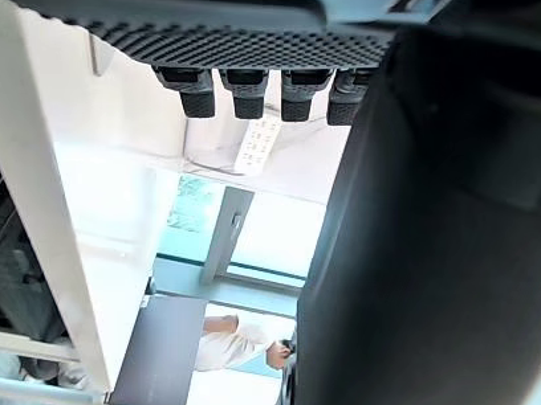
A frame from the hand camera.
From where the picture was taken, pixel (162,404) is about 46.1 in away.
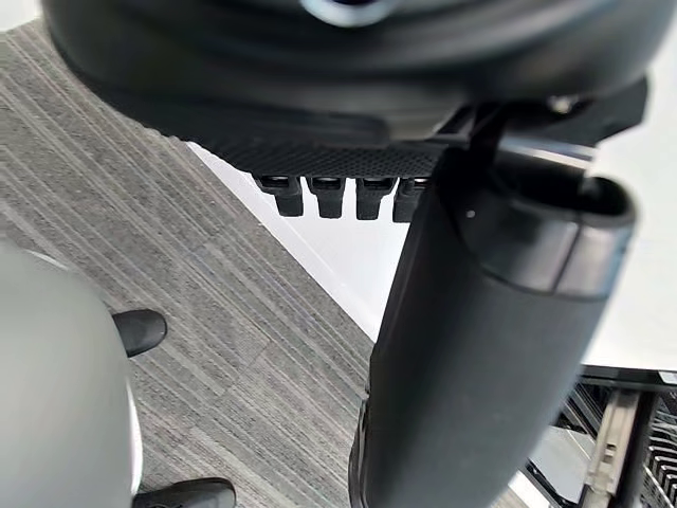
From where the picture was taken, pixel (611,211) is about 1.7 in away.
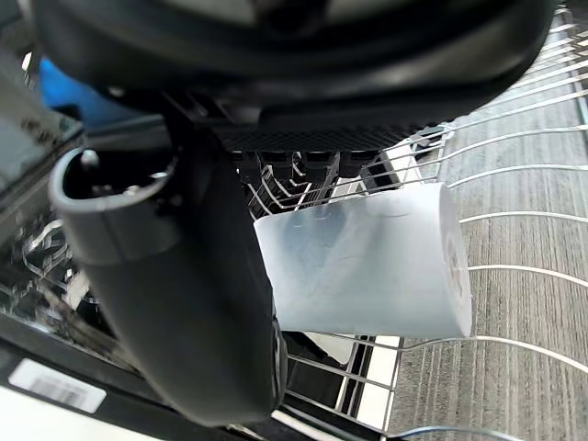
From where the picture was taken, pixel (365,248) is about 4.8 in away.
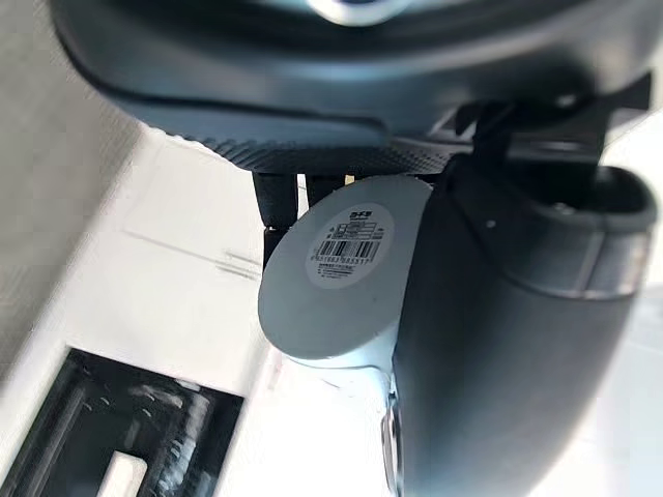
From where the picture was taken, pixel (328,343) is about 3.0 in away.
